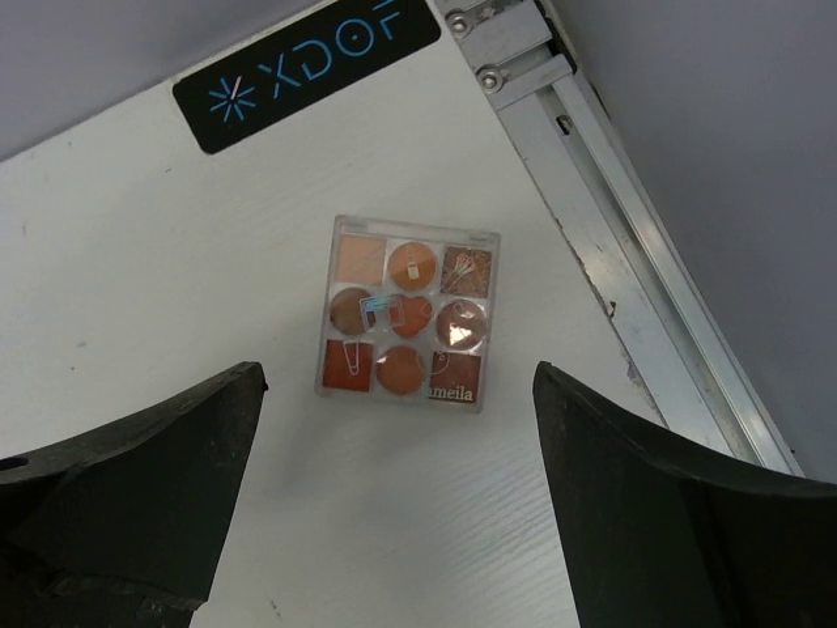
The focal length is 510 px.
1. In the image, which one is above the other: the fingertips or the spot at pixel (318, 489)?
The fingertips.
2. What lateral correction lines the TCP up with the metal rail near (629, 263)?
9.8 cm right.
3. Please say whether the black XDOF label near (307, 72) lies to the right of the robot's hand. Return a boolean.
False
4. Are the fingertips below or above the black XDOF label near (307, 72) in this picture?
Below.
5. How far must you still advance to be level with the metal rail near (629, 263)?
8.0 cm.
